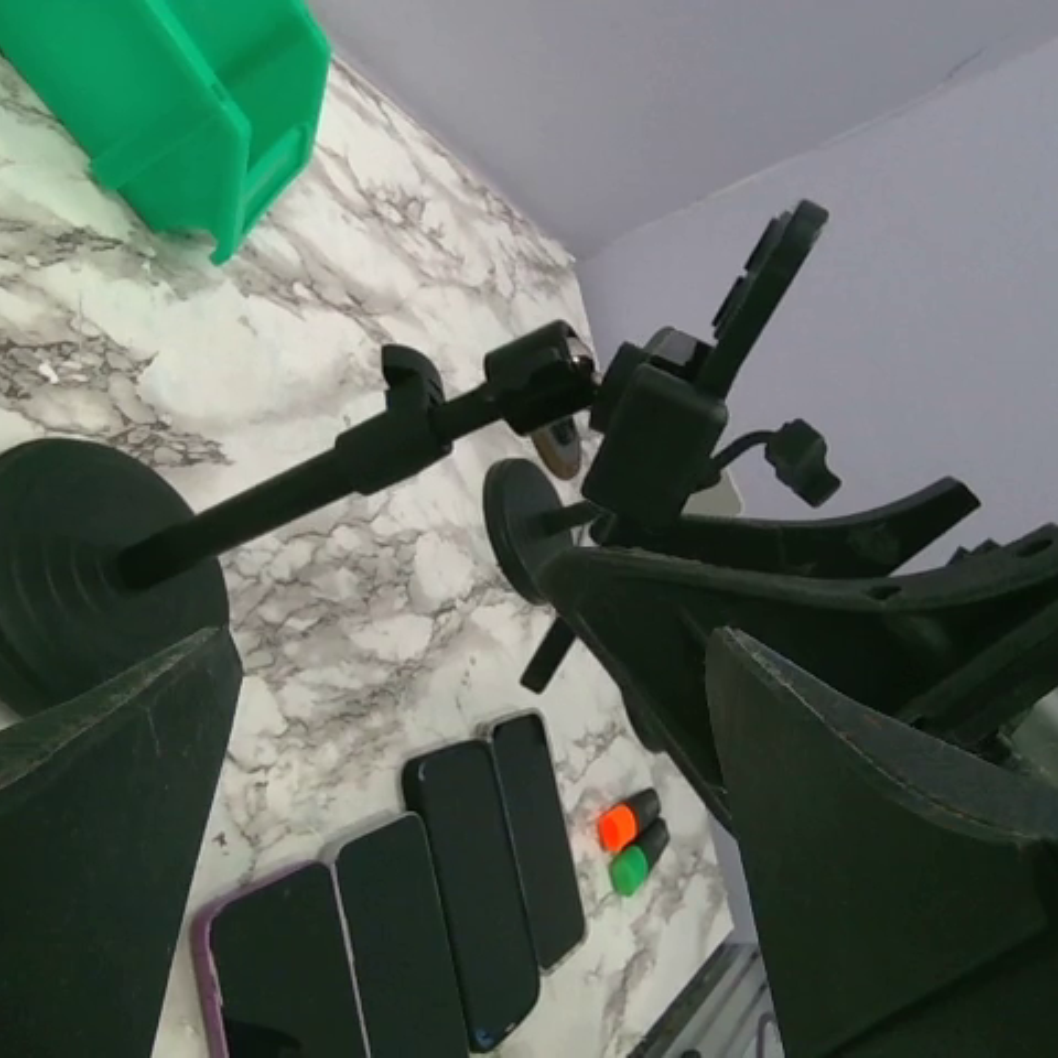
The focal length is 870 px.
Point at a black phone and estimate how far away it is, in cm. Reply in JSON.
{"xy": [519, 743], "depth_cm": 54.0}
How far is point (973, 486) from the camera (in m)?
0.776
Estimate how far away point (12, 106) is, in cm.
35.1
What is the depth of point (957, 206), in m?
0.799
